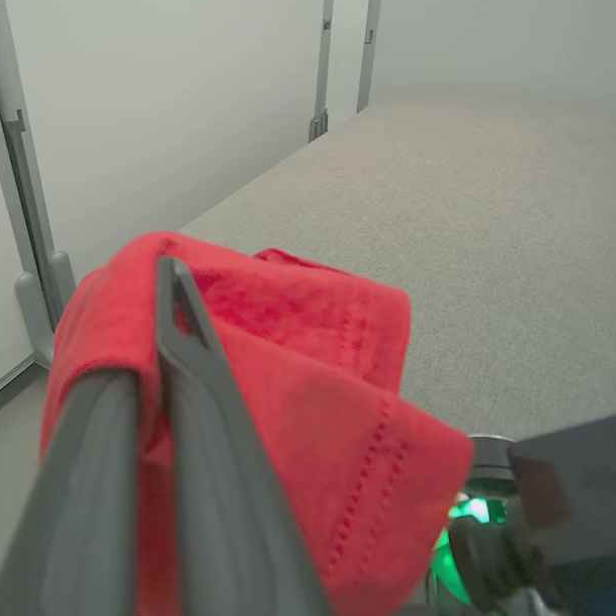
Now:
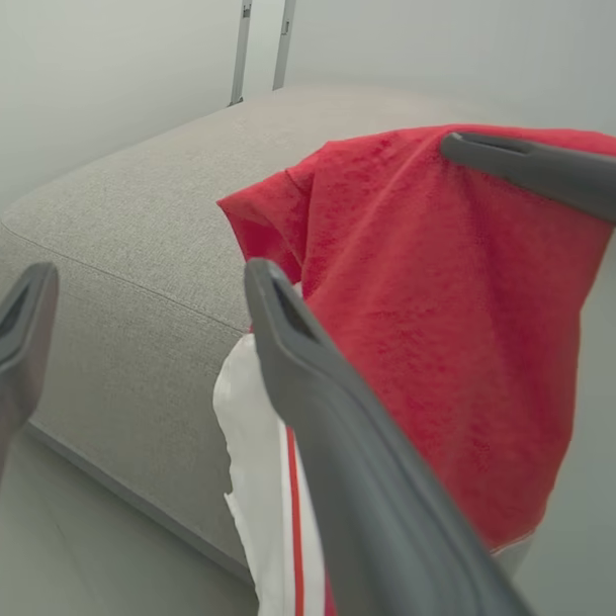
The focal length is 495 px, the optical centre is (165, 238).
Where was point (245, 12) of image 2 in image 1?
[325, 24]
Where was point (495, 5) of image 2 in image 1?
[602, 3]
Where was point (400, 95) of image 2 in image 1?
[498, 110]
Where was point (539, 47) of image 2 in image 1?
out of view
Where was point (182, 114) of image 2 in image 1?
[265, 134]
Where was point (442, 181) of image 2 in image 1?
moved
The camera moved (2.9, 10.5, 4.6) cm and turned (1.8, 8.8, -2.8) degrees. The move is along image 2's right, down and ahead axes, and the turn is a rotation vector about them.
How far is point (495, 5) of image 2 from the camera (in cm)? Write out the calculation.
Same point in image 1: (602, 3)
Lens distortion: too large to triangulate
Depth ≈ 106.0 cm
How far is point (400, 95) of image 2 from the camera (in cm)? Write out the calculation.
Same point in image 1: (498, 110)
Lens distortion: small
Corrected for the turn = (498, 110) rotated by (-1.8, -8.8, 2.8) degrees = (400, 150)
Shift in y = 150 - 95 = 55 px
Pixels from centre = 150 - 238 = -88 px
Depth = (focal length * move down - pixels from centre * move ahead) / shift = (495 * 10.5 - (-88) * 4.6) / 55 = (5197.5 - (-404.8)) / 55 = 5602.3 / 55 = 101.9 cm
